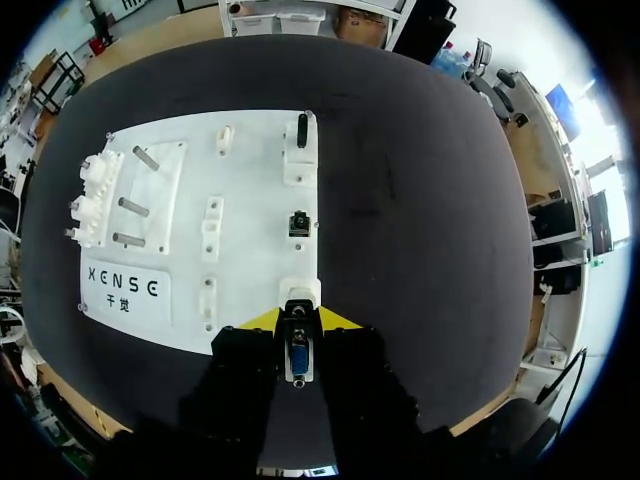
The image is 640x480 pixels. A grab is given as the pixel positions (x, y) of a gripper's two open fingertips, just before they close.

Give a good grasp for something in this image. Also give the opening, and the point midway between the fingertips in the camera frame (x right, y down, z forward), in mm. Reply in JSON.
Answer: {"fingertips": [[277, 155], [322, 127]], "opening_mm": 52, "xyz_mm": [-7, -82, 174]}

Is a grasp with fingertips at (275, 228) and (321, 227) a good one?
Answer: Yes

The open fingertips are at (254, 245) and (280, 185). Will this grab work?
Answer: No

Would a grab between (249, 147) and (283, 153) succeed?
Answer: No

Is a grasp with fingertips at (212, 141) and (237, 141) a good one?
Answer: Yes

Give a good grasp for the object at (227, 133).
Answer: [[209, 142], [241, 141]]

